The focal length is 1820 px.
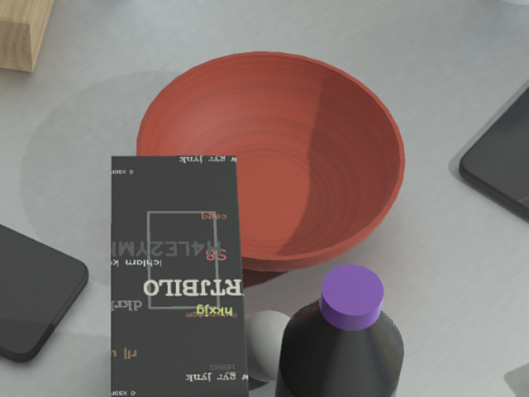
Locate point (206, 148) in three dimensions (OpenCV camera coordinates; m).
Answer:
(-0.036, -0.031, 1.124)

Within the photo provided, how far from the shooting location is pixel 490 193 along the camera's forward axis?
44.22 inches

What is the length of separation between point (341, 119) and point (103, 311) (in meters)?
0.195

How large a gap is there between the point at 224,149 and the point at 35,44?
14.2cm

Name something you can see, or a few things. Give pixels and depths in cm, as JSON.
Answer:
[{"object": "bowl", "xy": [286, 151], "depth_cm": 113.2}]

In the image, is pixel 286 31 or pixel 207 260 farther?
pixel 286 31

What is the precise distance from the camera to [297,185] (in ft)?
3.663

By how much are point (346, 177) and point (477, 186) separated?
0.082 m

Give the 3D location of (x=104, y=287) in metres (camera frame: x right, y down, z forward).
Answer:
(-0.094, 0.052, 1.066)

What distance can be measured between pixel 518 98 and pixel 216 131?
198mm

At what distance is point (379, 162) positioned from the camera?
1.102m

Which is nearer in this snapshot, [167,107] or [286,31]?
[167,107]

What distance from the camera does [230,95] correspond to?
1.130m

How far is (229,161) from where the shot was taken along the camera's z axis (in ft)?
2.971

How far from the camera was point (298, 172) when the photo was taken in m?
1.123

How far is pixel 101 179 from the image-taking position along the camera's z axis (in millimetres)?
1115

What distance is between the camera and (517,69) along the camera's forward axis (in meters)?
1.193

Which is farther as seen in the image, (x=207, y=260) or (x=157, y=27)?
(x=157, y=27)
